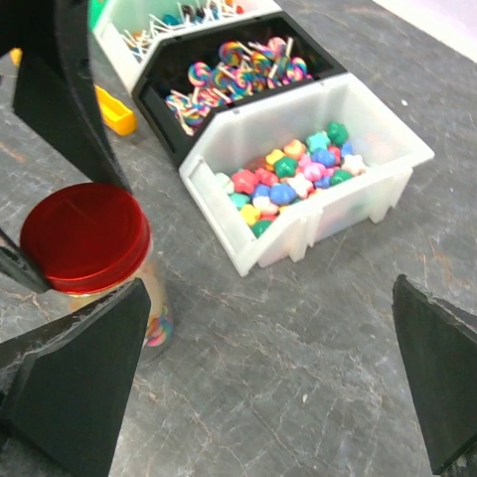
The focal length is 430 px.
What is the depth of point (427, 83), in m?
0.535
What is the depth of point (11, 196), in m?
0.391
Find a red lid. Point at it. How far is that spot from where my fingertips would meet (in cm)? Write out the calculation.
Where the fingertips would meet: pixel (269, 288), depth: about 15.0 cm
Red lid: pixel (84, 238), depth: about 21.6 cm
Forward = object depth - fingertip depth = 21.6 - 15.0 = 6.6 cm
Right of the fingertips: about -9.4 cm
Down from the fingertips: about -1.7 cm
Distance = sqrt(forward^2 + right^2 + down^2) = sqrt(6.6^2 + (-9.4)^2 + (-1.7)^2) = 11.6 cm
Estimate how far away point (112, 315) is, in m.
0.116
